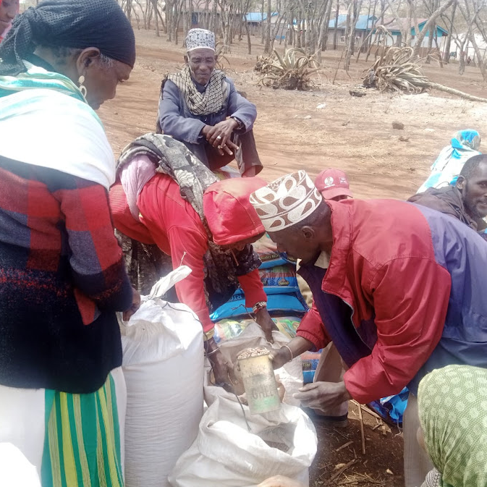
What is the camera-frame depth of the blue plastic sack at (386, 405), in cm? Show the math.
Edges: (368, 405), (406, 405)
Physical span parallel to the image plane ≈ 18.9 cm
Span in the image = 406 − 368 = 38 px
Focal length ≈ 550 px
Depth = focal length × physical span ÷ span in the image = 550 × 18.9 ÷ 38 = 273.6 cm
